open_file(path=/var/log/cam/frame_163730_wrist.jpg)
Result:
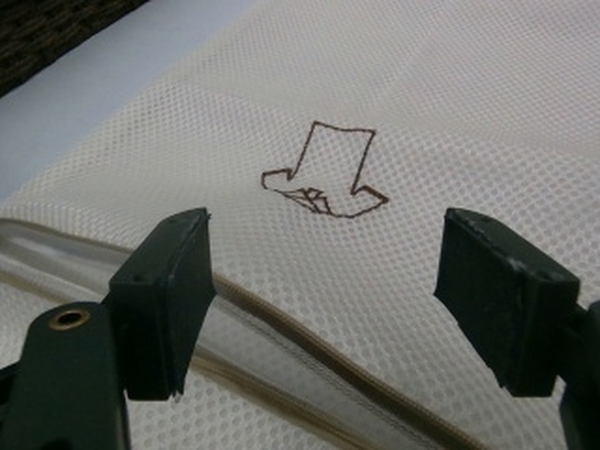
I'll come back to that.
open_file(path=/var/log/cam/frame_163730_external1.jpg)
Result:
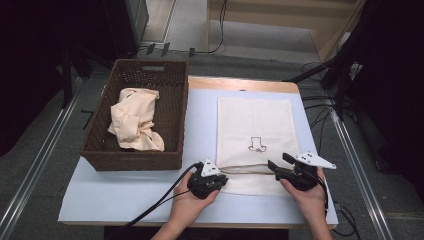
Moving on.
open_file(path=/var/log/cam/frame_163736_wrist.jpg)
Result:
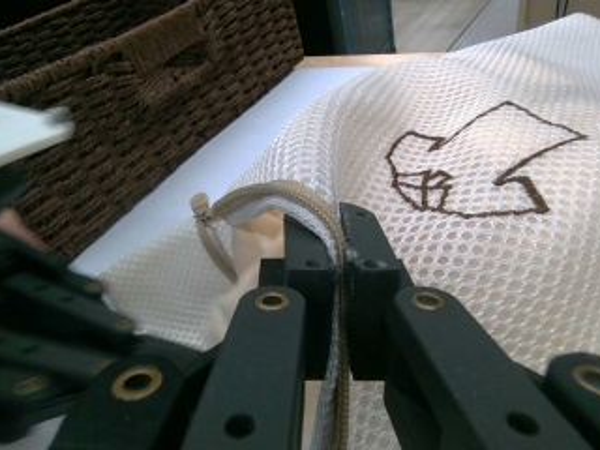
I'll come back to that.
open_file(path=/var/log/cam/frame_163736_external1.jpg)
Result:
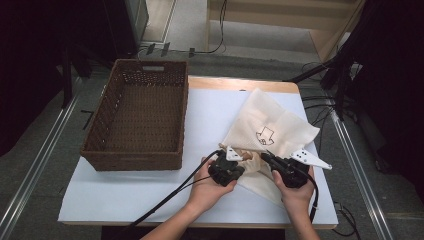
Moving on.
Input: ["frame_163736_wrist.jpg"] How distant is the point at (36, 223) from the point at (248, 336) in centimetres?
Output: 26.7
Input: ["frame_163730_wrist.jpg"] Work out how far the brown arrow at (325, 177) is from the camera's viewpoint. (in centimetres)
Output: 19.2
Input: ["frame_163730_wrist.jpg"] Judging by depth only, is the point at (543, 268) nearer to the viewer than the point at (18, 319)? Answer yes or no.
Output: Yes.
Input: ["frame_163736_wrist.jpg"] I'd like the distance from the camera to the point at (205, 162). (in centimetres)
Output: 35.4
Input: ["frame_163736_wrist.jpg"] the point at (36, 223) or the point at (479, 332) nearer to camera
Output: point at (479, 332)
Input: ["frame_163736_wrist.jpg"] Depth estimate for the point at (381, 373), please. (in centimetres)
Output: 8.0
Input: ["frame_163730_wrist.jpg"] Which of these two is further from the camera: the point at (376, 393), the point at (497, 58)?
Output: point at (497, 58)
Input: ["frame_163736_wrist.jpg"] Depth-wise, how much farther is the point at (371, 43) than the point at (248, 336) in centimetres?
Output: 161.7
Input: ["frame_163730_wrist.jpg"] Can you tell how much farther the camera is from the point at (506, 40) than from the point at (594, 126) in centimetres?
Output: 5.8
